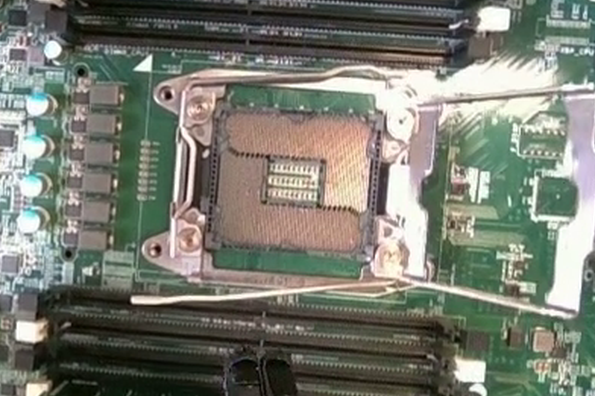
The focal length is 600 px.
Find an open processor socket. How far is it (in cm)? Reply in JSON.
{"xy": [286, 185], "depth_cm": 21.1}
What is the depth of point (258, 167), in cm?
21.1
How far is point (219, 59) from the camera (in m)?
0.212
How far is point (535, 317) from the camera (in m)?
0.207
